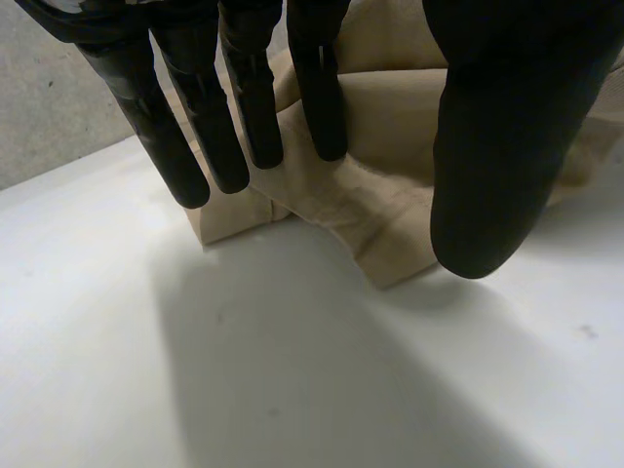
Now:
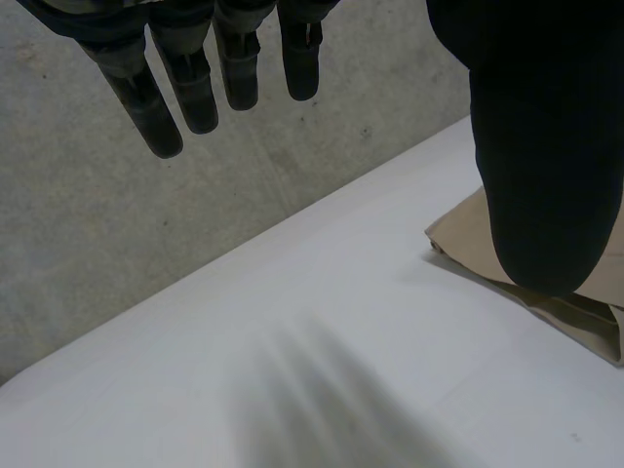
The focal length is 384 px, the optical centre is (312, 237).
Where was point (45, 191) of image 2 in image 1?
out of view
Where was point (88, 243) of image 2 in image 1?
out of view
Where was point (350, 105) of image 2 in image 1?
out of view
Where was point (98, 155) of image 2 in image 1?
out of view
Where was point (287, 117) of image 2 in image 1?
out of view
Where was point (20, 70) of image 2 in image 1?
out of view
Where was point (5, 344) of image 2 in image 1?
out of view
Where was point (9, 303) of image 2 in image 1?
out of view
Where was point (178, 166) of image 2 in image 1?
out of view
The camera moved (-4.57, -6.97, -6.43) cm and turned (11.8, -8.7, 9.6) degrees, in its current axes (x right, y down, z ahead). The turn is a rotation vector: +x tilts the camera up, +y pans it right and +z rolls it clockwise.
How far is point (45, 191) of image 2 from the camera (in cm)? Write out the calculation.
Match in image 1: out of view, so can't triangulate
Estimated depth ≈ 56.8 cm
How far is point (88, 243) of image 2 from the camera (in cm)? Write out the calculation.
Match in image 1: out of view, so can't triangulate
Estimated depth ≈ 59.6 cm
